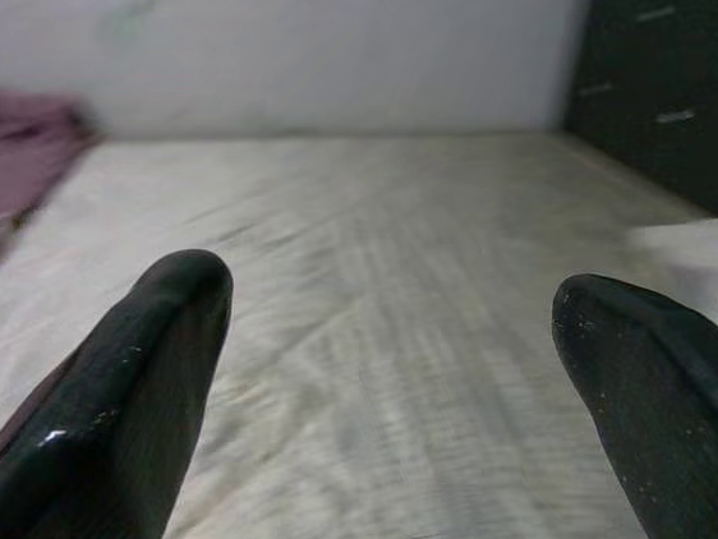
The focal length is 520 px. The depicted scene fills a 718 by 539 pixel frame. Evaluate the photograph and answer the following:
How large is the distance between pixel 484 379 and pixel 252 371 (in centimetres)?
27.2

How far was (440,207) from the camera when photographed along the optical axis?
39.25 inches

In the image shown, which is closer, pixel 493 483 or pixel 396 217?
pixel 493 483

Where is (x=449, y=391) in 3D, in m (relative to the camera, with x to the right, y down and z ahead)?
(0.102, 0.139, 0.593)

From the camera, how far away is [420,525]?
456 millimetres

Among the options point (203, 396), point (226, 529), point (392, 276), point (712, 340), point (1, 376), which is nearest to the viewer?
point (712, 340)

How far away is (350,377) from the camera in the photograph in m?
0.606

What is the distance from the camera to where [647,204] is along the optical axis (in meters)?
1.042

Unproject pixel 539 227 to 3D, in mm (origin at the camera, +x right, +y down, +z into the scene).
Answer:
(327, -75, 940)

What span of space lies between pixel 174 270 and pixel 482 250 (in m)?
0.814

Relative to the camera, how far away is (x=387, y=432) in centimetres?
54.1

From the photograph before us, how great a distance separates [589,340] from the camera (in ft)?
0.294

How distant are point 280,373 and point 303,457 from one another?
12.2 centimetres

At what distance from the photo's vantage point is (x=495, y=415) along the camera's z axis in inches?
22.21

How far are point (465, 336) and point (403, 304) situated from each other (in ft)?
0.334

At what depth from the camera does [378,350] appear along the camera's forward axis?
0.649m

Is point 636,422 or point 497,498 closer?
point 636,422

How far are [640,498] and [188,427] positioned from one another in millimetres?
70

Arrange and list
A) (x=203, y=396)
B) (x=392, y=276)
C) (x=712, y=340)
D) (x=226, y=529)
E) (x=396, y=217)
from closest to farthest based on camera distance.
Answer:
(x=712, y=340) → (x=203, y=396) → (x=226, y=529) → (x=392, y=276) → (x=396, y=217)

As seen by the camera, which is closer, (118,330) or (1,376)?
(118,330)

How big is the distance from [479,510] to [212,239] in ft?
1.945

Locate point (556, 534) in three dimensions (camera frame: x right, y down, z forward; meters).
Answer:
(0.171, 0.229, 0.452)

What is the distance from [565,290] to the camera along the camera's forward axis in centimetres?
9.9
